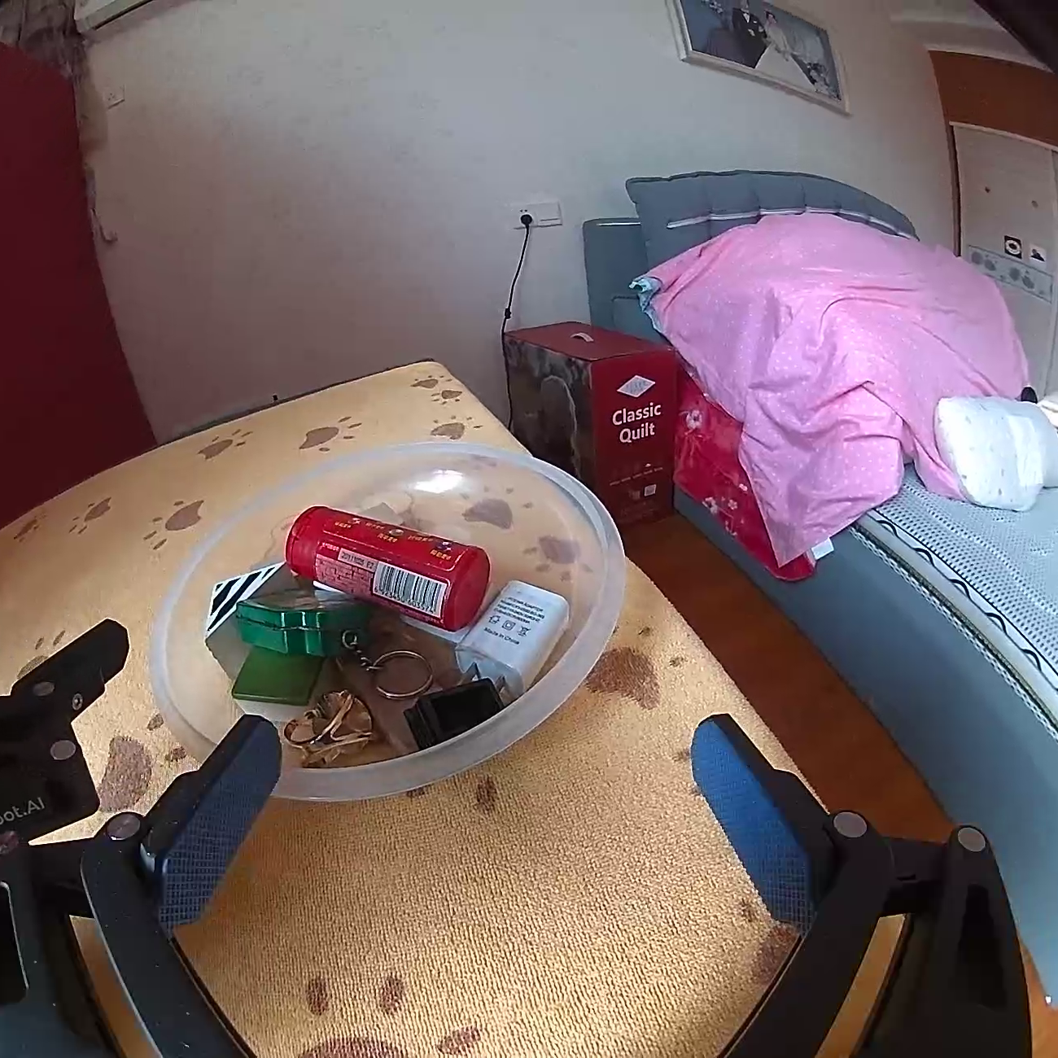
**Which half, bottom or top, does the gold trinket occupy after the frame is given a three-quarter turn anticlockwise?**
top

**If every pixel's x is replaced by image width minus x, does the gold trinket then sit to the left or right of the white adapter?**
right

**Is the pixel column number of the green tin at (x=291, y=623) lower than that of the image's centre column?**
yes

